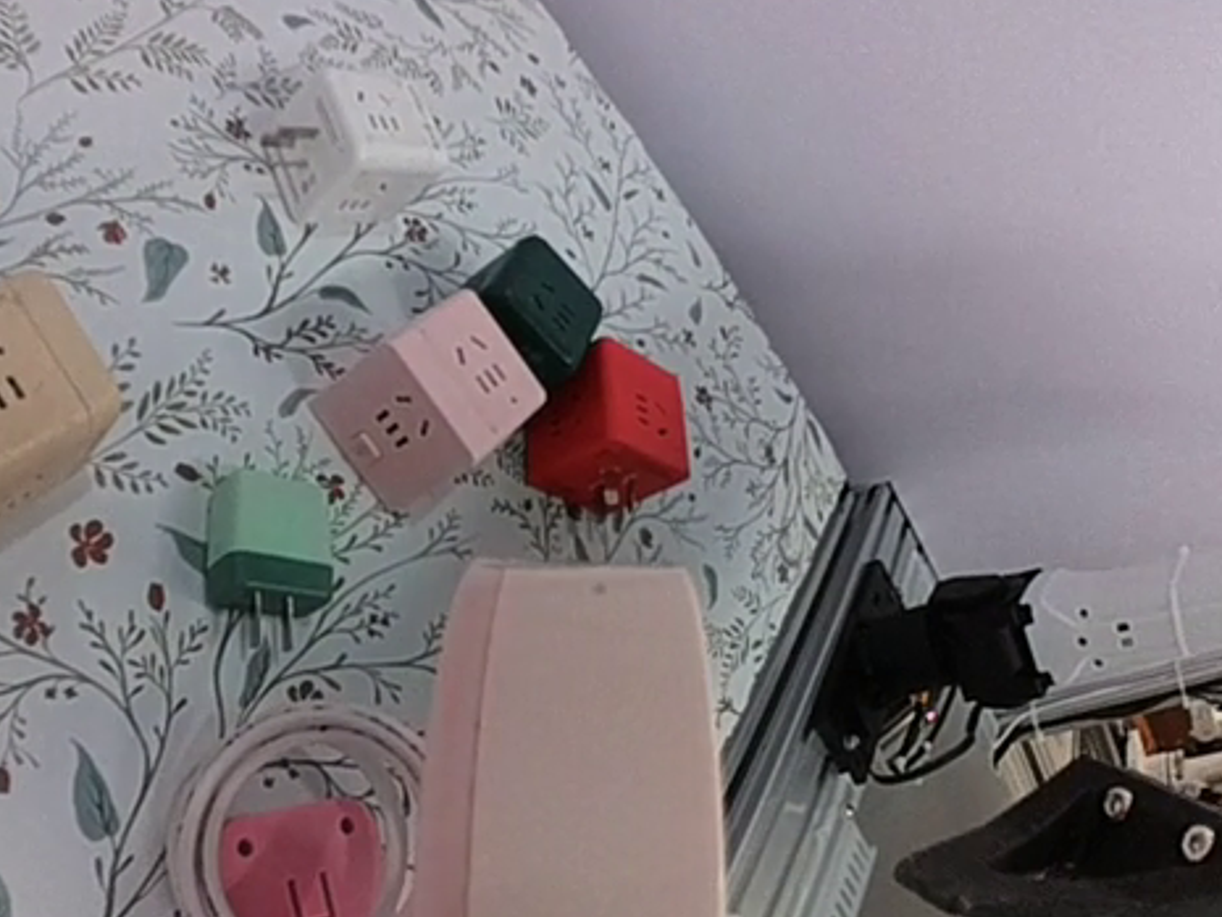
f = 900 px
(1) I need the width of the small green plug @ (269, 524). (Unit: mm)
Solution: 43 mm
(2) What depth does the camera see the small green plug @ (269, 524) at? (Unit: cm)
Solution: 29.6 cm
